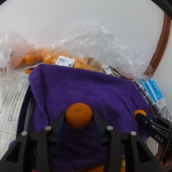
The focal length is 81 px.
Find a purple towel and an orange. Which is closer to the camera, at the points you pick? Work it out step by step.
Purple towel: at (80, 86), depth ~ 21.1 cm
Orange: at (78, 115), depth ~ 10.3 cm
Compare the depths: 10.3 < 21.1
Closer to the camera: orange
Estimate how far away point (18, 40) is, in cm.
13.5
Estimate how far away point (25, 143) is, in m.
0.049
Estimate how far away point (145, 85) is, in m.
0.310
